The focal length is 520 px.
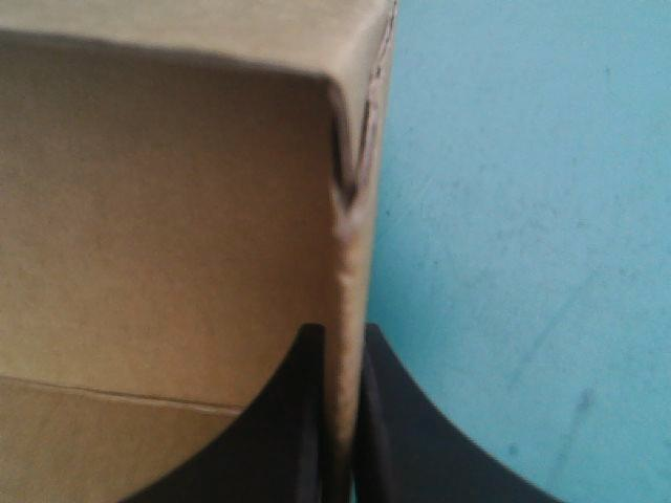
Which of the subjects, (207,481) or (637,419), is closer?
(207,481)

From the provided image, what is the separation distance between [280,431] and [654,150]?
21.9cm

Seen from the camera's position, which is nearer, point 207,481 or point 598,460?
point 207,481

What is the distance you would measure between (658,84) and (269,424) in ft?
0.755

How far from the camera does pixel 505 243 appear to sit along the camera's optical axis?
229 millimetres

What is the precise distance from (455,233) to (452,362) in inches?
2.25

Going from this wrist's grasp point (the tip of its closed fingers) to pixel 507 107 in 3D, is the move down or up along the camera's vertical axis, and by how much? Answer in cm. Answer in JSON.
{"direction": "up", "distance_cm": 8.5}

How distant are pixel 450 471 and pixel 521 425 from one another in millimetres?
184

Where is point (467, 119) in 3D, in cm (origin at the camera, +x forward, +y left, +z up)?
(23.0, -5.9, 4.8)

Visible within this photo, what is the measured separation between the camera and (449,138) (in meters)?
0.231

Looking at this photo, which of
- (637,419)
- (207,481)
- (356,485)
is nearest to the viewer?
(207,481)

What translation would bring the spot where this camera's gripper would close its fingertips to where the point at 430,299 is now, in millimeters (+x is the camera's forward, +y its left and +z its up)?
(108, -41, 0)

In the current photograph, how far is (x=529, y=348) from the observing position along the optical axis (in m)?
0.228

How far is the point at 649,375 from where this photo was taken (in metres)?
0.226

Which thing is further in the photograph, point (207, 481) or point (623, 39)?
point (623, 39)

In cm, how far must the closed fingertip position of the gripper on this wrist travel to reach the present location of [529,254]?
13.7

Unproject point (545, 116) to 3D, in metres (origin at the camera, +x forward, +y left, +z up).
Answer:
(0.229, -0.093, 0.048)

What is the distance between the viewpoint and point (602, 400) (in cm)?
22.6

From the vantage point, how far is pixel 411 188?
232 millimetres

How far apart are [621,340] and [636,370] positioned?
15 mm

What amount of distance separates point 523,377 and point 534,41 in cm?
14.8

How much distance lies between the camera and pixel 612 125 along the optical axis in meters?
0.227

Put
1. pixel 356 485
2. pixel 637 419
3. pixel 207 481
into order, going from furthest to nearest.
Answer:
pixel 637 419 > pixel 356 485 > pixel 207 481

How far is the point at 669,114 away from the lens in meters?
0.226

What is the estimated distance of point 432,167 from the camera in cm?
23.1

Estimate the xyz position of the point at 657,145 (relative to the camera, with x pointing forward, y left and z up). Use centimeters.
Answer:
(22.6, -14.0, 3.6)

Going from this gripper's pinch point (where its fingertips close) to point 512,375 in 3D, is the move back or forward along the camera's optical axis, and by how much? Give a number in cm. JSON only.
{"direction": "forward", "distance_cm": 10.6}
